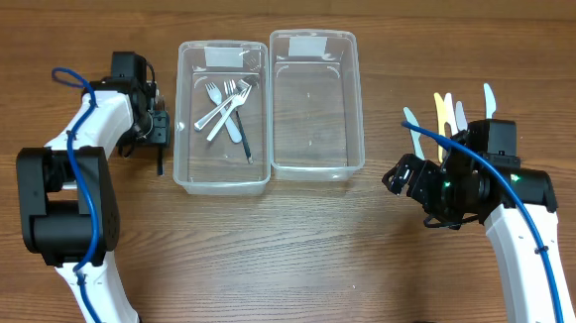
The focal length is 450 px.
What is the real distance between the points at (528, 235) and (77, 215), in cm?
49.8
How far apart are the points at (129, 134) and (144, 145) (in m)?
0.058
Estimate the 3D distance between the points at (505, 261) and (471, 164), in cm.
16.9
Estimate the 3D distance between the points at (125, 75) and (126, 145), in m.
0.182
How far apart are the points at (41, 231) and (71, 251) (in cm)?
4.0
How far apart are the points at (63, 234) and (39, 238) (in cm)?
2.8
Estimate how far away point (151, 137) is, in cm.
86.3
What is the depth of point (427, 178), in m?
0.694
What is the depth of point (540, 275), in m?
0.461
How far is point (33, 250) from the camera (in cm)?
51.5
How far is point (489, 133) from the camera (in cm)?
59.0
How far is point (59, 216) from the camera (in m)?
0.511
